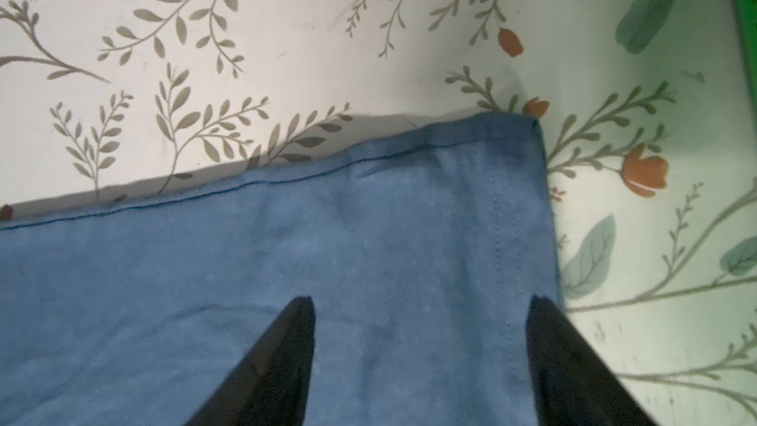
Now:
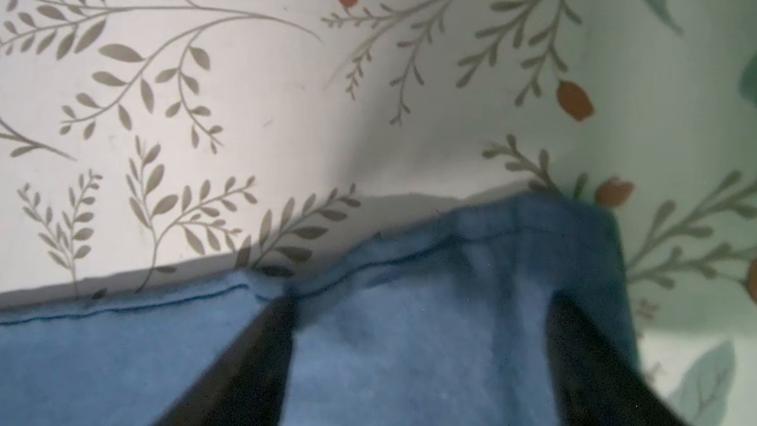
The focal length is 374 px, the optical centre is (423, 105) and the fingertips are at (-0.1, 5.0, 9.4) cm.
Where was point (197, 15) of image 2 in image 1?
out of view
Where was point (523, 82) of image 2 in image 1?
[475, 29]
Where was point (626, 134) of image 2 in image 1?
[544, 67]
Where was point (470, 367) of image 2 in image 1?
[435, 238]
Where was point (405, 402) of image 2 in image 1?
[381, 274]
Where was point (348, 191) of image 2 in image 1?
[343, 108]
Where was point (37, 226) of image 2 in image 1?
[66, 140]
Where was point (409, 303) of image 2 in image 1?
[392, 190]
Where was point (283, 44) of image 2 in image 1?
out of view
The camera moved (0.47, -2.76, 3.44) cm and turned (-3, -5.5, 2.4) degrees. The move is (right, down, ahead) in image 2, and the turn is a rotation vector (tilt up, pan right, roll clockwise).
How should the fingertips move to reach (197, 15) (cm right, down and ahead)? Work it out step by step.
Match in image 1: out of view, so can't triangulate
Depth ~ 10.6 cm
Right of the camera ~ -6.4 cm
Down from the camera ~ -2.4 cm
Offset = (right, down, depth) - fingertips = (-6.4, -2.4, 10.6) - (-0.1, 5.0, 9.4) = (-6.3, -7.4, 1.2) cm
If I closed now, would that point be between the fingertips? no
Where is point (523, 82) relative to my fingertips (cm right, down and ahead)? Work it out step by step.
Match in image 1: (475, 29)
Lens distortion: small
With the camera's turn undone = (475, 29) rotated by (3, 5.5, -2.4) degrees = (509, 4)
Parallax in y = 4 - 82 = -78 px
Pixels from centre = 4 - 105 = -101 px
Depth = (focal length * move down - pixels from centre * move ahead) / parallax = (374 * (-2.76) - (-101) * 3.44) / (-78) = (-1032.24 - (-347.44)) / (-78) = -684.8 / (-78) = 8.8 cm
Right of the camera = (x - centre x) * depth / focal length = (523 - 423) * 8.8 / 374 = 2.4 cm
Down from the camera = (y - centre y) * depth / focal length = (82 - 105) * 8.8 / 374 = -0.5 cm
Offset = (right, down, depth) - fingertips = (2.4, -0.5, 8.8) - (-0.1, 5.0, 9.4) = (2.5, -5.5, -0.6) cm
If I closed now, would that point be between the fingertips? no
